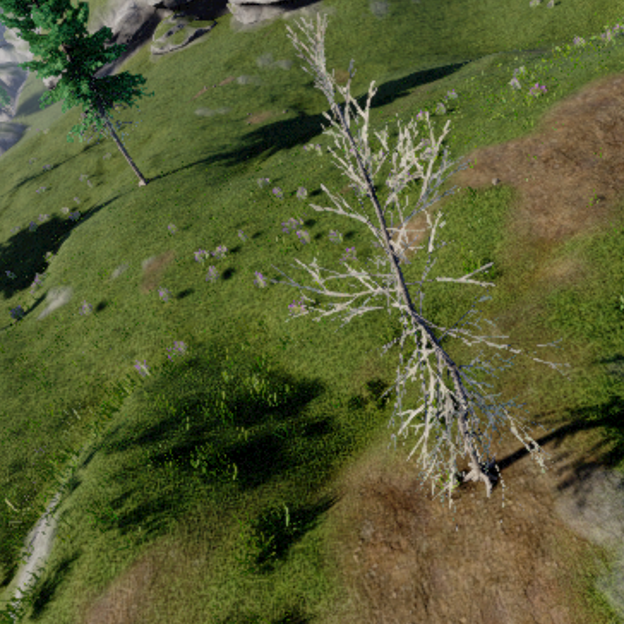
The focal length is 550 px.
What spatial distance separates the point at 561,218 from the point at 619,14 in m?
24.9

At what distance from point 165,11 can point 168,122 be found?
853 inches

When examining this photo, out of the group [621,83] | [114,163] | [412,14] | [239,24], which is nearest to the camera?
[621,83]

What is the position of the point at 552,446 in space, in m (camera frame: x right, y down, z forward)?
(4.52, 2.44, 10.95)

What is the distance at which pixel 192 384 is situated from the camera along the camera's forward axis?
16947 millimetres

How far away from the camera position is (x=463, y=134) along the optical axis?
2193 cm

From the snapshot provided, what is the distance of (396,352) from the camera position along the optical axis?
50.6ft

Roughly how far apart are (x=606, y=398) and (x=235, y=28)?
46.7 metres

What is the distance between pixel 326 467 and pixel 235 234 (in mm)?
12371

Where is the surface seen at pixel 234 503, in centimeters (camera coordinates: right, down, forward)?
(-179, 419, 1303)

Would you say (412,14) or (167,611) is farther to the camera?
(412,14)

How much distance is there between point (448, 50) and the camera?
3729 centimetres

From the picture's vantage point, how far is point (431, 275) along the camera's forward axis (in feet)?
54.3

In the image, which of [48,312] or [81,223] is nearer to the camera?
[48,312]

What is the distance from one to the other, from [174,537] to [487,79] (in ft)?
84.2

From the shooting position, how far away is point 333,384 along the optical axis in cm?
1563

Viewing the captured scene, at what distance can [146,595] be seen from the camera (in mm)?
11845

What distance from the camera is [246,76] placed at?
40.0 m

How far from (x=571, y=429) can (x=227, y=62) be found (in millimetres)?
40361

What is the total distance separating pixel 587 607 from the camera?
362 inches

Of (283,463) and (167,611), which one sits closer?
(167,611)

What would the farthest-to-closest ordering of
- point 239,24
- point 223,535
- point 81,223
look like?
point 239,24 > point 81,223 > point 223,535

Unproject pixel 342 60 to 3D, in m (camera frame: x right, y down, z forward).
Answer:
(2.20, -18.77, 38.65)
